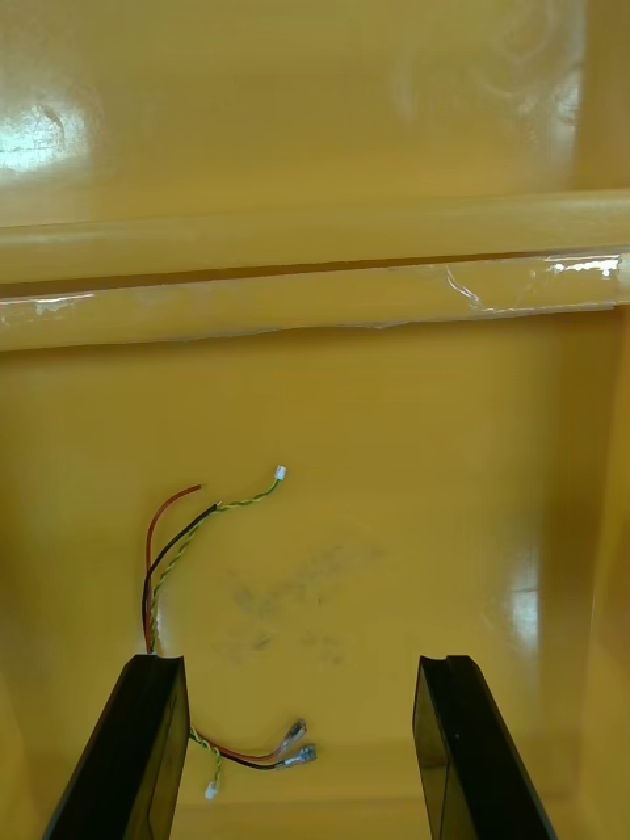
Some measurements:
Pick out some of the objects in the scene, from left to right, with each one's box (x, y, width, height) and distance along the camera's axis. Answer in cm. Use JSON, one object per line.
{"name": "yellow plastic bin", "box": [0, 0, 630, 840], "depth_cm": 14.2}
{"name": "wire harness", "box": [142, 466, 174, 333], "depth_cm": 27.9}

